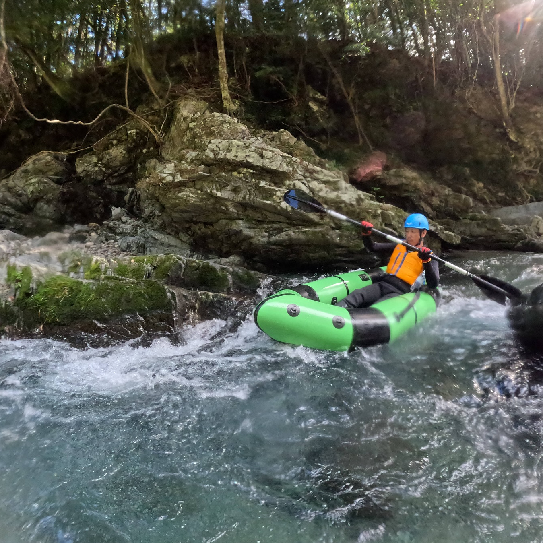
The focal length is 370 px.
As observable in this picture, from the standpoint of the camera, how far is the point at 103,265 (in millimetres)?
4293

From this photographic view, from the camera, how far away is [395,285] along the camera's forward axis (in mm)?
4749

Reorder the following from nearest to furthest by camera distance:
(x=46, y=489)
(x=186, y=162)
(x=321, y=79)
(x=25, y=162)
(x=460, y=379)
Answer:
1. (x=46, y=489)
2. (x=460, y=379)
3. (x=186, y=162)
4. (x=25, y=162)
5. (x=321, y=79)

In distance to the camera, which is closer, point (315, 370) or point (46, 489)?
point (46, 489)

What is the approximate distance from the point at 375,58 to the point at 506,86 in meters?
3.45

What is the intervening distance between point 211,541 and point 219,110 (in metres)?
6.77

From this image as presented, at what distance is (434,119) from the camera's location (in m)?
8.96

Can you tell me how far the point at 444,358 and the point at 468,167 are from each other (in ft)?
22.3

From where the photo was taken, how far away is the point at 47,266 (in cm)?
437

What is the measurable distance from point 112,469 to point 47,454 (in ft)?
1.60

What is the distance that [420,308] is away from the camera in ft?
14.1

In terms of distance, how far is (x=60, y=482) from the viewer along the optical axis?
2.25m

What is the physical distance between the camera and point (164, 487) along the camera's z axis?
225 centimetres

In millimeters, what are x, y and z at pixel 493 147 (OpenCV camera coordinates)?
(5301, -2964, 8825)

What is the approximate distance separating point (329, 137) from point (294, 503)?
758 cm

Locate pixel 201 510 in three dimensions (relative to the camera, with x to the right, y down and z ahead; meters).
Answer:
(-0.41, 1.39, 2.10)

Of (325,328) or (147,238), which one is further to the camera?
(147,238)

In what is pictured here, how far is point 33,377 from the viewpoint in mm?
3235

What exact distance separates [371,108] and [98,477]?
29.5 feet

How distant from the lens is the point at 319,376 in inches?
136

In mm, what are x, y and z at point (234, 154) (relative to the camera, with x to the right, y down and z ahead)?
(-576, -1797, 5607)

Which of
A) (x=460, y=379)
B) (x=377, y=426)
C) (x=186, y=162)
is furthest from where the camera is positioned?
(x=186, y=162)
